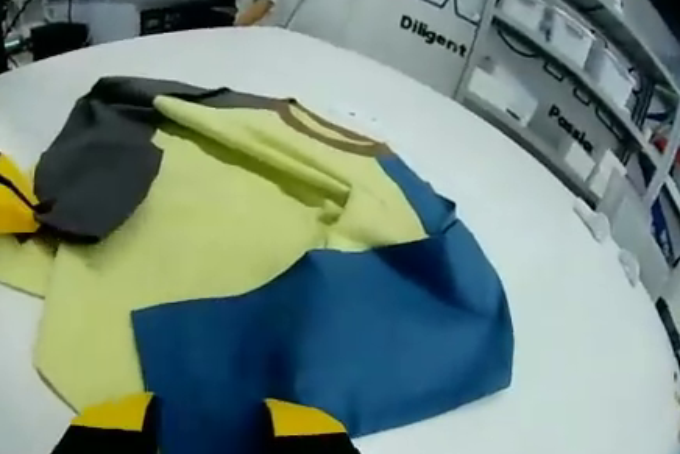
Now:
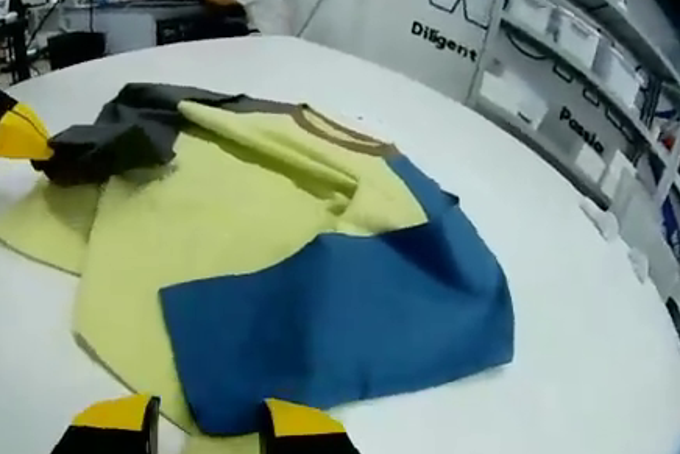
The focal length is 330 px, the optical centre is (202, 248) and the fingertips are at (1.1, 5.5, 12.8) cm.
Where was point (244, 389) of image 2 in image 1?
[222, 424]
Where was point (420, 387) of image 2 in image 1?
[416, 419]
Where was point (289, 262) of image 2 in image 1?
[276, 283]
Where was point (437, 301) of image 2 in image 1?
[434, 322]
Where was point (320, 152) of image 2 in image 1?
[309, 153]
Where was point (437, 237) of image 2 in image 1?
[436, 252]
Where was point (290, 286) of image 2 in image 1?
[276, 308]
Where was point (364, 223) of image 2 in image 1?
[358, 237]
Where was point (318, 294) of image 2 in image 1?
[307, 316]
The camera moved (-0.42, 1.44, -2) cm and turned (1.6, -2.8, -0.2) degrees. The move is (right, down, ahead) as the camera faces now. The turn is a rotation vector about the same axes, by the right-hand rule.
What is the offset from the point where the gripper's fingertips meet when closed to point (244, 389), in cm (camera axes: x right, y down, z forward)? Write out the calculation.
Match in image 1: (222, 424)
Lens distortion: too large to triangulate
Depth by eye ≈ 13.5 cm
Right of the camera ≈ 1.8 cm
Down from the camera ≈ 6.2 cm
Offset = (right, down, depth) - fingertips = (1.8, 6.2, 13.5) - (1.1, 5.5, 12.8) = (0.7, 0.7, 0.7) cm
Between the fingers? maybe
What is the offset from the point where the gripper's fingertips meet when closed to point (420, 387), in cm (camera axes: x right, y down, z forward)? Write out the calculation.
Match in image 1: (416, 419)
Lens distortion: too large to triangulate
Depth by eye ≈ 13.8 cm
Right of the camera ≈ 11.7 cm
Down from the camera ≈ 7.5 cm
Offset = (right, down, depth) - fingertips = (11.7, 7.5, 13.8) - (1.1, 5.5, 12.8) = (10.6, 2.0, 1.0) cm
Between the fingers? no
